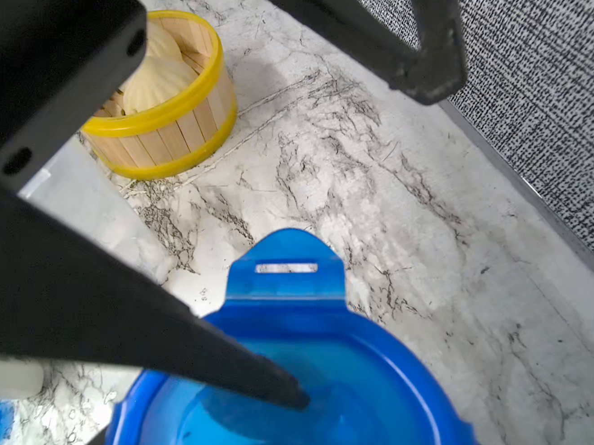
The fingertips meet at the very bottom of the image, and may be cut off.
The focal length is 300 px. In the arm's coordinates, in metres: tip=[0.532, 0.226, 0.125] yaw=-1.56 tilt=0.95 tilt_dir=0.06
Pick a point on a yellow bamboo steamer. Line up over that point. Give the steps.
Yellow bamboo steamer: pixel (162, 113)
Where the gripper would land: (297, 428)
Gap right in the picture ≈ -0.108 m
Gap up in the picture ≈ 0.213 m
Picture right, in the arm's axes = (cos(yaw), sin(yaw)) = (cos(-1.56), sin(-1.56)) = (0.011, -1.000)
Picture up, in the arm's axes = (-sin(yaw), cos(yaw)) = (1.000, 0.011)
Move = gap right × picture right + gap up × picture up = -0.108 × (0.011, -1.000) + 0.213 × (1.000, 0.011) = (0.212, 0.110) m
New position = tip + move = (0.532, 0.226) + (0.212, 0.110) = (0.744, 0.336) m
Length of the move = √(0.212² + 0.110²) = 0.239 m
Lined up before moving (within 0.02 m)? 0.239 ≥ 0.02, so no
